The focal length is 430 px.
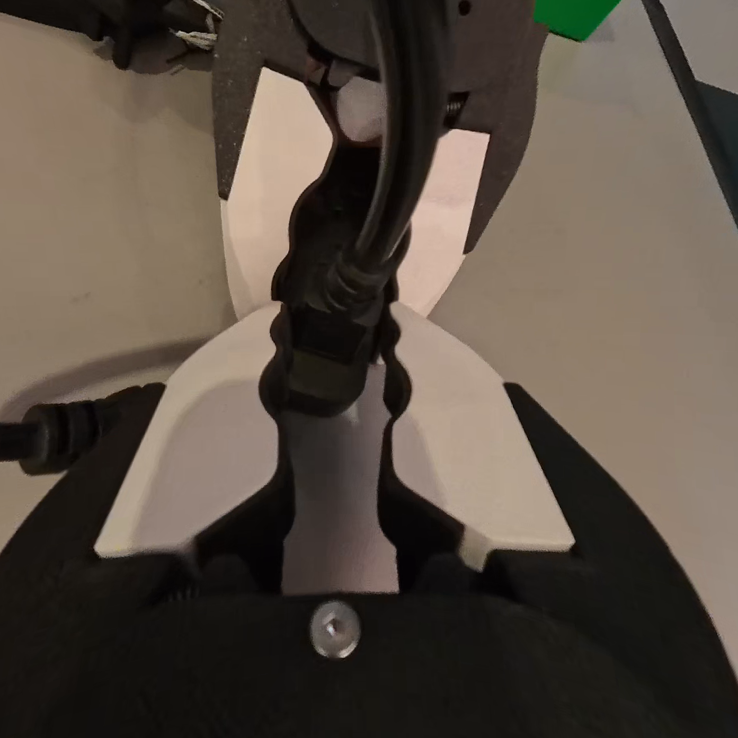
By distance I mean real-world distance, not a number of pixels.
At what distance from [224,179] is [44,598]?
4.47 inches

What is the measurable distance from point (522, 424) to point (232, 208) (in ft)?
0.347

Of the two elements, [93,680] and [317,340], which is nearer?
[93,680]

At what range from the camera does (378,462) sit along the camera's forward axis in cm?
17.0

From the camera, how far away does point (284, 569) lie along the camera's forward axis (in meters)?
0.148

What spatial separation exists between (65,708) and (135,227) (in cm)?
17.0

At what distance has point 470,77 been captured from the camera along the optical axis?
4.85 inches

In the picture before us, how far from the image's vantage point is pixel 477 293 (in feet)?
0.698

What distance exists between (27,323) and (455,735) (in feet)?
0.568

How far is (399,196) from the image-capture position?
0.253 feet

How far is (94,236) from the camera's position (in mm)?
163

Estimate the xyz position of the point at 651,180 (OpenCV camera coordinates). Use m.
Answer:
(0.190, -0.128, 0.291)

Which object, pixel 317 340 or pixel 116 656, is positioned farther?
pixel 317 340

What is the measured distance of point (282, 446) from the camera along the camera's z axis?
80 mm

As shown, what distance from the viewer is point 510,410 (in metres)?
0.091

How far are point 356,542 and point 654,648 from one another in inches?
4.38

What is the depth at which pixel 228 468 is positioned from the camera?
0.075 meters

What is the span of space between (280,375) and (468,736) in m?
0.076

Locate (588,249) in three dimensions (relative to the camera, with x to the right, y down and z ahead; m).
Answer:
(0.125, -0.070, 0.249)

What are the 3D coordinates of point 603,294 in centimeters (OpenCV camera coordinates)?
(12.7, -4.2, 23.9)
